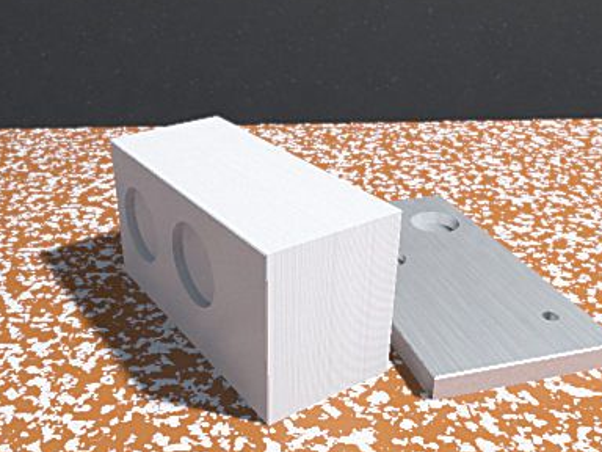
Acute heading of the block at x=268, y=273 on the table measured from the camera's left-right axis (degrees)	54 degrees
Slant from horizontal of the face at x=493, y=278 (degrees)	0 degrees
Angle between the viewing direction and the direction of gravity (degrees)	63 degrees
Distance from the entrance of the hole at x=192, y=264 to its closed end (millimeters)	4 millimeters
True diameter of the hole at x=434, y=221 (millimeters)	22 millimeters
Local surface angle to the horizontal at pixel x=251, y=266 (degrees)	90 degrees
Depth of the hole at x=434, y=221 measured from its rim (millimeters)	6 millimeters
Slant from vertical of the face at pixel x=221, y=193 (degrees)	90 degrees
